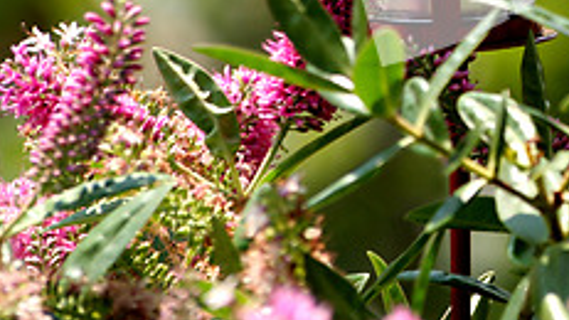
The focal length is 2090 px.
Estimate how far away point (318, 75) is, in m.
0.55
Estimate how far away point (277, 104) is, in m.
0.63
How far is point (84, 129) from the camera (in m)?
0.56
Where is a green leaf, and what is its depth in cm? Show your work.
Location: (289, 75)
Edge pixels: (193, 48), (365, 109)
Apparent size = √((365 - 193)² + (109 - 48)²) = 182 px
Physical size ≈ 4.8 cm
Distance from the camera = focal length × physical size / apparent size = 2090 × 4.8 / 182 = 55.1 cm
